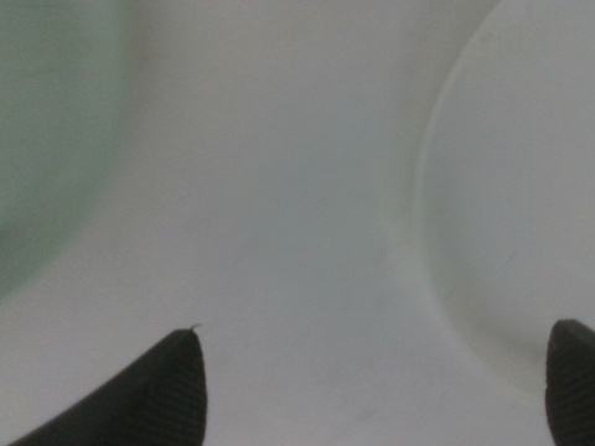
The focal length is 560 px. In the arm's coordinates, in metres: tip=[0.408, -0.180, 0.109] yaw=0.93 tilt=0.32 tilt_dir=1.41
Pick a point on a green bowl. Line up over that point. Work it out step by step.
Green bowl: pixel (22, 148)
Going straight down, the gripper lands at: (300, 251)
Error right in the image ≈ -0.082 m
Error up in the image ≈ 0.043 m
Image right, in the arm's axes = (cos(yaw), sin(yaw)) = (cos(0.93), sin(0.93)) = (0.598, 0.802)
Image up, in the arm's axes = (-sin(yaw), cos(yaw)) = (-0.802, 0.598)
Move = error right × image right + error up × image up = -0.082 × (0.598, 0.802) + 0.043 × (-0.802, 0.598) = (-0.084, -0.040) m
Goal = tip + move = (0.408, -0.180) + (-0.084, -0.040) = (0.324, -0.220) m
Distance to move = √((-0.084)² + (-0.040)²) = 0.093 m
Already lined up (within 0.02 m)? 0.093 ≥ 0.02, so no
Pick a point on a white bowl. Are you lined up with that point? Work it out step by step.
White bowl: pixel (580, 186)
Going straight down, the gripper lands at: (300, 251)
Error right in the image ≈ 0.111 m
Error up in the image ≈ 0.015 m
Image right, in the arm's axes = (cos(yaw), sin(yaw)) = (cos(0.93), sin(0.93)) = (0.598, 0.802)
Image up, in the arm's axes = (-sin(yaw), cos(yaw)) = (-0.802, 0.598)
Move = error right × image right + error up × image up = 0.111 × (0.598, 0.802) + 0.015 × (-0.802, 0.598) = (0.054, 0.098) m
Goal = tip + move = (0.408, -0.180) + (0.054, 0.098) = (0.462, -0.082) m
Distance to move = √(0.054² + 0.098²) = 0.112 m
Lined up (within 0.02 m)? 0.112 ≥ 0.02, so no
